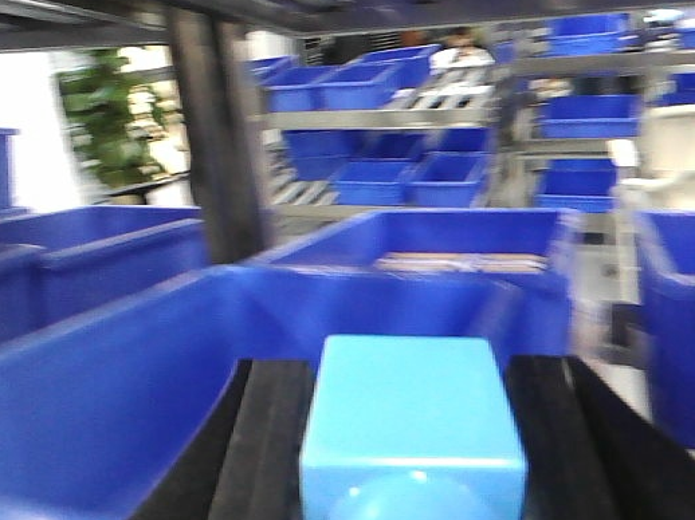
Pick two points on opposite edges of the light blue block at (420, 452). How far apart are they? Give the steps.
Physical size ≈ 2.9 cm
Endpoints: (301, 452), (523, 452)
Apparent size = 523 - 301 = 222 px
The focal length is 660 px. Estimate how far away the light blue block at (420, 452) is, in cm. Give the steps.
Depth = focal length * physical size / apparent size = 660 * 2.9 / 222 = 8.6 cm
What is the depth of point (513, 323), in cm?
62.2
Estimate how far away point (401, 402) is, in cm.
9.7
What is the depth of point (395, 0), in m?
0.957
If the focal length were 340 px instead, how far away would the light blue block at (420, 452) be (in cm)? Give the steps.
Depth = focal length * physical size / apparent size = 340 * 2.9 / 222 = 4.4 cm
